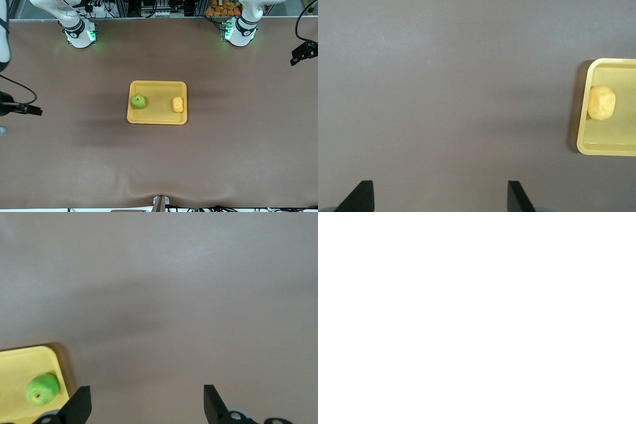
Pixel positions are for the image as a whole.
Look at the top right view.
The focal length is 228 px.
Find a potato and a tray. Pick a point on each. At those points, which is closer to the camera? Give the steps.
Potato: pixel (601, 102), depth ≈ 57.3 cm
Tray: pixel (618, 142), depth ≈ 64.1 cm
Comparison: 57.3 < 64.1
Closer to the camera: potato
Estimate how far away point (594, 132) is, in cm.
63.6
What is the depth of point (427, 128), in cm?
64.8
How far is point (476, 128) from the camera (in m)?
0.643
